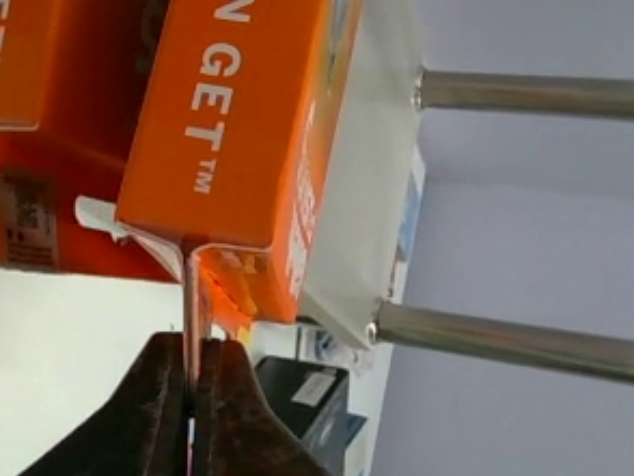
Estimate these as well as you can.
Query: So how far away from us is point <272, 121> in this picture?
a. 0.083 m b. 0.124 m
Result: b
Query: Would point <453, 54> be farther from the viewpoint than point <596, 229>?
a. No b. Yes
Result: a
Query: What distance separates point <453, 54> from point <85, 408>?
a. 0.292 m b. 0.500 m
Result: b
